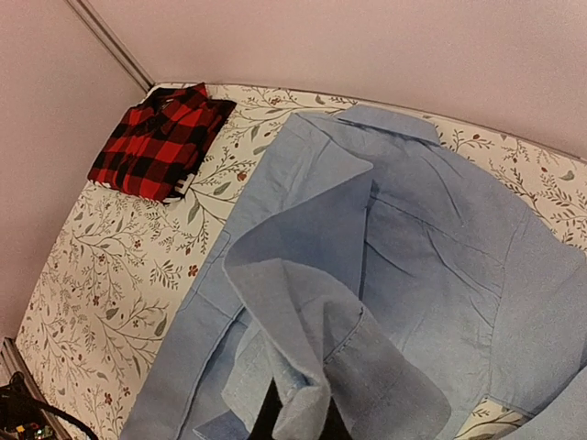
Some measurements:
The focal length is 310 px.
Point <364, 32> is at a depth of 33 centimeters.
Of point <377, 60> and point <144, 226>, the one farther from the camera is point <144, 226>.
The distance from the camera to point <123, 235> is 47 centimeters.
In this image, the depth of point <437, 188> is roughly 35 centimeters.
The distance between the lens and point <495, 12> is 22 centimeters.
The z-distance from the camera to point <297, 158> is 42 centimeters.
